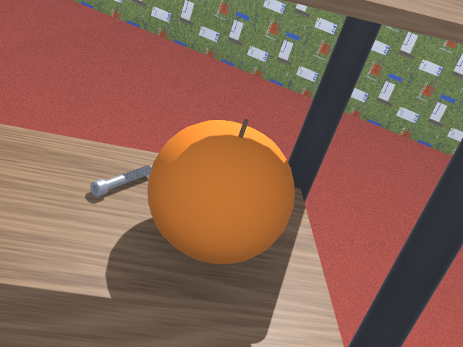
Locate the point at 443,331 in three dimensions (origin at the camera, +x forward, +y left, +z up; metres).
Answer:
(2.470, -0.689, -0.515)

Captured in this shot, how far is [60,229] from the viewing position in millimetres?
407

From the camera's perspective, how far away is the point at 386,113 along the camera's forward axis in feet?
11.470

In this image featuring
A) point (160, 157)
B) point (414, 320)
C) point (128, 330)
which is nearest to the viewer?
point (414, 320)

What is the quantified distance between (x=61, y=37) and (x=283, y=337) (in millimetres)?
3136

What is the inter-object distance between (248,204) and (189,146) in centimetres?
4.3

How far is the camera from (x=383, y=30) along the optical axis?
10.873 ft

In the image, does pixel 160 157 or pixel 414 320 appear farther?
pixel 160 157

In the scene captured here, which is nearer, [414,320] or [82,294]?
[414,320]

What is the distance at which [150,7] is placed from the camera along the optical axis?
11.758 feet

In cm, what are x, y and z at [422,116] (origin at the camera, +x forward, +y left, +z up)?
(345.2, -87.1, 25.9)

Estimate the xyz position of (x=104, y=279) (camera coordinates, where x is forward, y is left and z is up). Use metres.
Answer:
(0.386, 0.065, -0.054)

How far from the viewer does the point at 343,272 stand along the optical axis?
101.14 inches

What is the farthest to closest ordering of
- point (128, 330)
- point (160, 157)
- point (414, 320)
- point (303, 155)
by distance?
point (303, 155) → point (160, 157) → point (128, 330) → point (414, 320)

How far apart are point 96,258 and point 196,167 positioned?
74 mm

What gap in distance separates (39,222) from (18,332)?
0.078 m

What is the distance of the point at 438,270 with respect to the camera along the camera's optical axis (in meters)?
0.321

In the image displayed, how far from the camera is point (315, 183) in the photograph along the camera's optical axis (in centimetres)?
297.0

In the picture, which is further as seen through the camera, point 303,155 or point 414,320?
point 303,155

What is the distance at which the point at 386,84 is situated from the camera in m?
3.428

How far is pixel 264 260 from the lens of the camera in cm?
43.5

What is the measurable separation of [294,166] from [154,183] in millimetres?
135

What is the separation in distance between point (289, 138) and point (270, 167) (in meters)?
2.827
